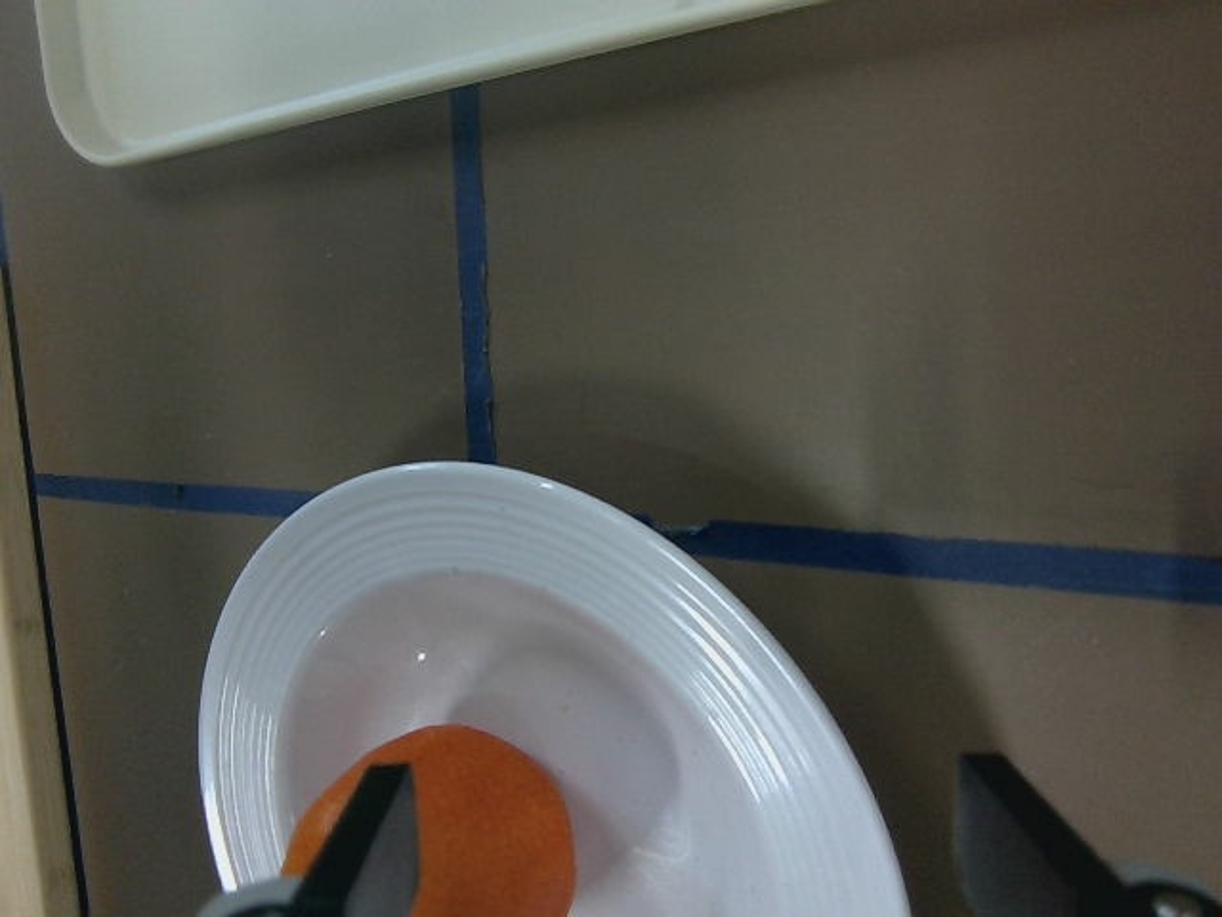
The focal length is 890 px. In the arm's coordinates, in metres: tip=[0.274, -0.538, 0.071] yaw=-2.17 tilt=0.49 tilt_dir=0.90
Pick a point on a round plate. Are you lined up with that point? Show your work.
Round plate: pixel (482, 597)
Spot straight below the gripper: (754, 707)
Gap right in the image ≈ -0.078 m
Gap up in the image ≈ 0.015 m
Image right, in the arm's axes = (cos(yaw), sin(yaw)) = (cos(-2.17), sin(-2.17)) = (-0.564, -0.826)
Image up, in the arm's axes = (-sin(yaw), cos(yaw)) = (0.826, -0.564)
Move = gap right × image right + gap up × image up = -0.078 × (-0.564, -0.826) + 0.015 × (0.826, -0.564) = (0.056, 0.056) m
Goal = tip + move = (0.274, -0.538) + (0.056, 0.056) = (0.330, -0.482) m
Length of the move = √(0.056² + 0.056²) = 0.079 m
Lined up (within 0.02 m)? 0.079 ≥ 0.02, so no
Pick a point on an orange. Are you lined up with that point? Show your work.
Orange: pixel (493, 830)
Spot straight below the gripper: (754, 707)
Gap right in the image ≈ -0.067 m
Gap up in the image ≈ -0.040 m
Image right, in the arm's axes = (cos(yaw), sin(yaw)) = (cos(-2.17), sin(-2.17)) = (-0.564, -0.826)
Image up, in the arm's axes = (-sin(yaw), cos(yaw)) = (0.826, -0.564)
Move = gap right × image right + gap up × image up = -0.067 × (-0.564, -0.826) + (-0.040) × (0.826, -0.564) = (0.005, 0.078) m
Goal = tip + move = (0.274, -0.538) + (0.005, 0.078) = (0.279, -0.460) m
Length of the move = √(0.005² + 0.078²) = 0.078 m
Lined up (within 0.02 m)? 0.078 ≥ 0.02, so no
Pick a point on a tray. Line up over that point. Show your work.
Tray: pixel (149, 77)
Spot straight below the gripper: (754, 707)
Gap right in the image ≈ -0.221 m
Gap up in the image ≈ 0.181 m
Image right, in the arm's axes = (cos(yaw), sin(yaw)) = (cos(-2.17), sin(-2.17)) = (-0.564, -0.826)
Image up, in the arm's axes = (-sin(yaw), cos(yaw)) = (0.826, -0.564)
Move = gap right × image right + gap up × image up = -0.221 × (-0.564, -0.826) + 0.181 × (0.826, -0.564) = (0.274, 0.080) m
Goal = tip + move = (0.274, -0.538) + (0.274, 0.080) = (0.548, -0.458) m
Length of the move = √(0.274² + 0.080²) = 0.285 m
Lined up to begin with (within 0.02 m)? 0.285 ≥ 0.02, so no
